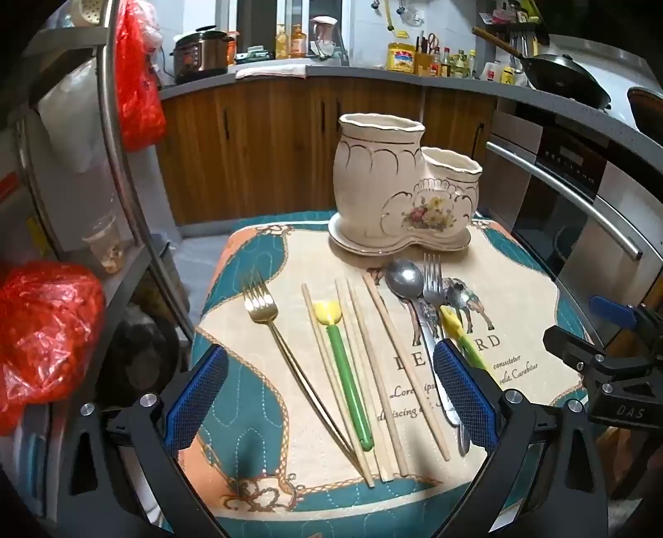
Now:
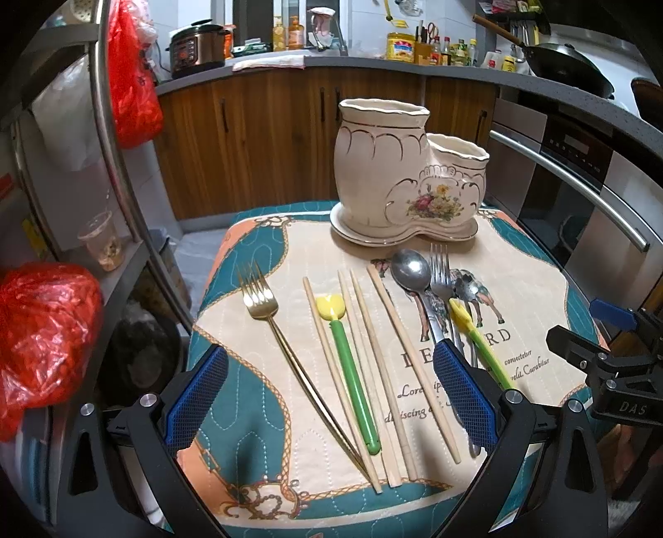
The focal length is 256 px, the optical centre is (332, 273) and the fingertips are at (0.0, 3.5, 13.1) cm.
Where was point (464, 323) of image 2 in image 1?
[454, 329]
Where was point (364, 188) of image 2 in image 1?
[361, 200]
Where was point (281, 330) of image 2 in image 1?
[281, 333]
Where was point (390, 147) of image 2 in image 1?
[386, 162]
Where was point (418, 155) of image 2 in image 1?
[413, 169]
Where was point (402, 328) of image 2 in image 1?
[395, 333]
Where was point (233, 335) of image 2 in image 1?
[235, 337]
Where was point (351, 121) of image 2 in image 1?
[350, 136]
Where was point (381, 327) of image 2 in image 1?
[375, 332]
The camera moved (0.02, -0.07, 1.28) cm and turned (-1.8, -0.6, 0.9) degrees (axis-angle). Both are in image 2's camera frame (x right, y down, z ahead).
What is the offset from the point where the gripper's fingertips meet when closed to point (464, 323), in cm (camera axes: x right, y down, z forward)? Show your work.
In image 1: (454, 329)
Lens distortion: too large to triangulate
Depth ≈ 19.3 cm
Right of the camera ≈ 11.2 cm
Down from the camera ≈ 4.2 cm
Offset = (right, down, depth) − fingertips = (11.2, 4.2, 19.3) − (0.0, 3.5, 13.1) = (11.2, 0.7, 6.2) cm
Between the fingers? no
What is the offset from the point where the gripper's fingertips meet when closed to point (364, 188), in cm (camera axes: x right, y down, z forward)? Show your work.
In image 1: (361, 200)
Lens distortion: small
Corrected for the turn = (361, 200) rotated by (1.8, 0.6, -0.9) degrees = (363, 191)
Shift in y = 191 − 188 = 3 px, too small to triangulate
Depth ≈ 22.0 cm
Right of the camera ≈ 2.8 cm
Down from the camera ≈ -7.7 cm
Offset = (right, down, depth) − fingertips = (2.8, -7.7, 22.0) − (0.0, 3.5, 13.1) = (2.8, -11.2, 8.9) cm
Between the fingers? no
